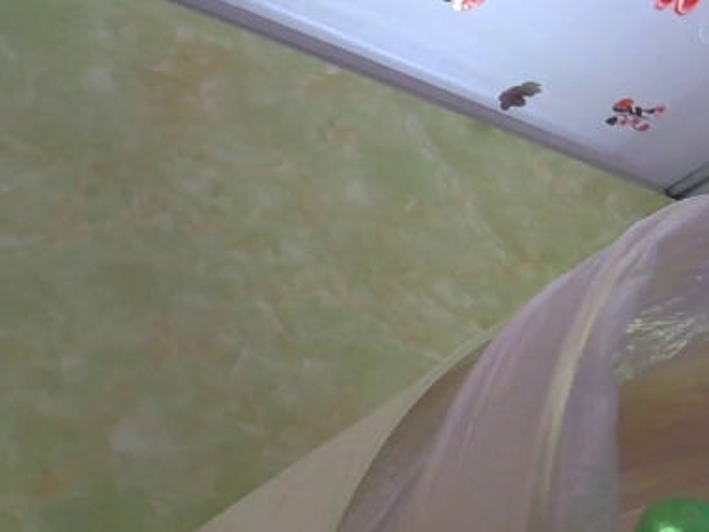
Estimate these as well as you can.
the spot at 137,383 depth value = 37.8 cm
depth to the spot at 201,300 = 42.2 cm
depth to the spot at 466,323 = 54.1 cm
depth at the spot at 259,263 = 45.7 cm
distance from camera to the spot at 694,186 = 85.5 cm
the spot at 47,23 observed depth = 45.1 cm
